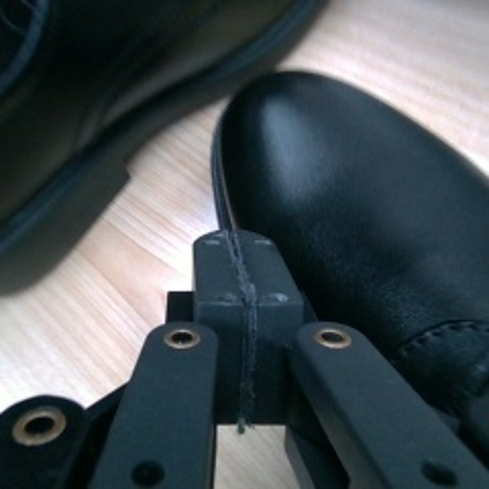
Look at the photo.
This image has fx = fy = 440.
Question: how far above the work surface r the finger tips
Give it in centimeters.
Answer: About 6.8 centimeters.

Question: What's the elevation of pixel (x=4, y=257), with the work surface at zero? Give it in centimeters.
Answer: About 2.8 centimeters.

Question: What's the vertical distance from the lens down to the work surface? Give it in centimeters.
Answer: About 17.2 centimeters.

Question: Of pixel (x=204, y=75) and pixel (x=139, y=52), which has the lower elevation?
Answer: Pixel (x=204, y=75).

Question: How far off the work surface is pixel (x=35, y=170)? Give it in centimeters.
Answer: About 4.9 centimeters.

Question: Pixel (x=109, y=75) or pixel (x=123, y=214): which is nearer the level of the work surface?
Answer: Pixel (x=123, y=214).

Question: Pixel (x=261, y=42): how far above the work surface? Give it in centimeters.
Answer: About 2.0 centimeters.

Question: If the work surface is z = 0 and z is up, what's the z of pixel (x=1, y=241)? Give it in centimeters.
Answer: About 3.4 centimeters.

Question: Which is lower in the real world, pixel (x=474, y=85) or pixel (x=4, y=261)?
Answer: Pixel (x=474, y=85).

